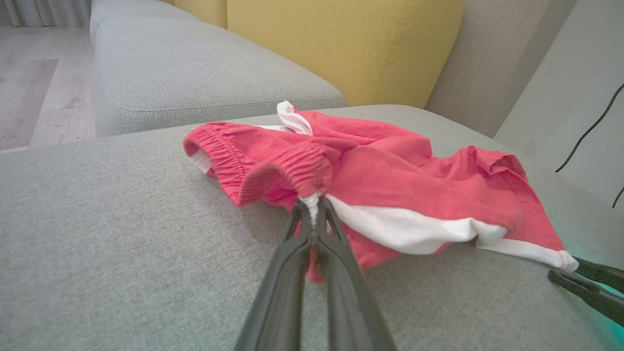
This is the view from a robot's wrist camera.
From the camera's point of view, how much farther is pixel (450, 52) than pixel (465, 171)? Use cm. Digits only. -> 49.5
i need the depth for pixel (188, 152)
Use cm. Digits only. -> 18.2
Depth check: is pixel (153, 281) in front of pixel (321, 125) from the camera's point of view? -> Yes.
